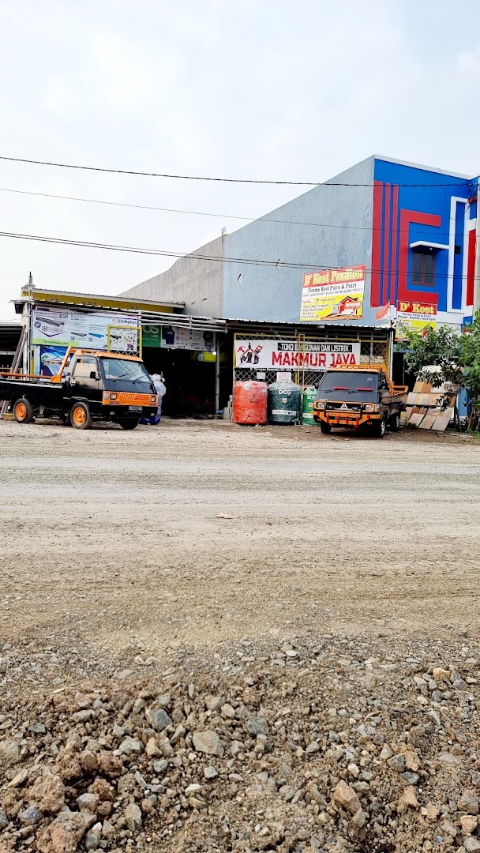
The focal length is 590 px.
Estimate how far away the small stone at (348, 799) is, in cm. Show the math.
Endpoints: (335, 786), (360, 809)
Real size ≈ 12.2 cm
Apparent size = sqrt((360 - 335)^2 + (809 - 786)^2) = 34 px
Distance from the camera = focal length * real size / apparent size = 590 * 12.2 / 34 = 211.7 cm
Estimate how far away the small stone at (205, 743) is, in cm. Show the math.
Endpoints: (192, 743), (221, 743)
Real size ≈ 12.0 cm
Apparent size = 221 - 192 = 29 px
Distance from the camera = focal length * real size / apparent size = 590 * 12.0 / 29 = 244.1 cm
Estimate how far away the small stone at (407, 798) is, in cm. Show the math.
Endpoints: (409, 785), (409, 808)
Real size ≈ 8.4 cm
Apparent size = 808 - 785 = 23 px
Distance from the camera = focal length * real size / apparent size = 590 * 8.4 / 23 = 215.5 cm
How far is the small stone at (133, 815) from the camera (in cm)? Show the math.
Endpoints: (130, 802), (137, 831)
Real size ≈ 10.3 cm
Apparent size = sqrt((137 - 130)^2 + (831 - 802)^2) = 30 px
Distance from the camera = focal length * real size / apparent size = 590 * 10.3 / 30 = 202.6 cm
